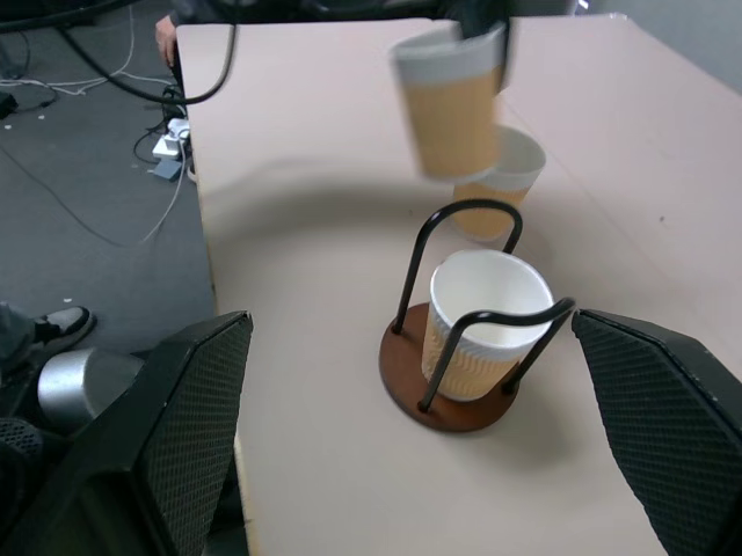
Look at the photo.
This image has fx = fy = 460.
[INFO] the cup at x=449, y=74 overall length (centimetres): 9.9
